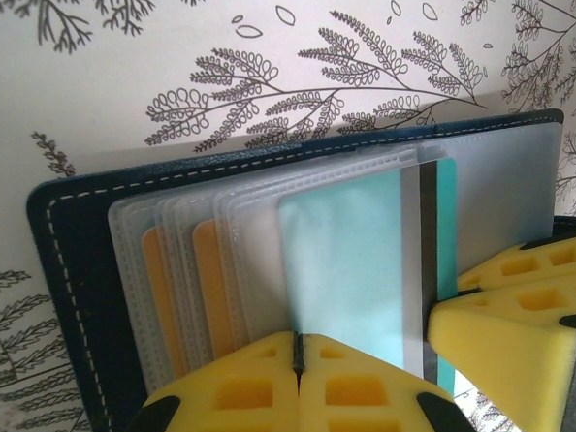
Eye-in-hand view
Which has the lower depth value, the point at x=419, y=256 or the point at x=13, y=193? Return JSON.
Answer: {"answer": "point at x=13, y=193"}
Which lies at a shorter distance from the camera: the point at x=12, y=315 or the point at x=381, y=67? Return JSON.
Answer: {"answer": "point at x=12, y=315"}
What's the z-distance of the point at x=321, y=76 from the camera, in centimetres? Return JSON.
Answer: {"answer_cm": 9.5}
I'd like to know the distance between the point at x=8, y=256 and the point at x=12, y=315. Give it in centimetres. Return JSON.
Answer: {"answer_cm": 1.2}
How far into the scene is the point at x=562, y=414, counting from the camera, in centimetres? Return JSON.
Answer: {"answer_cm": 8.6}
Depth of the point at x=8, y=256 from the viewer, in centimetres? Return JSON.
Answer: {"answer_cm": 7.1}
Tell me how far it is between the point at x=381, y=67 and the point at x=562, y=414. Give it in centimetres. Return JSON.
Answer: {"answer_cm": 9.6}
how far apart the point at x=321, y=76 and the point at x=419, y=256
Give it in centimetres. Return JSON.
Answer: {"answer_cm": 5.6}
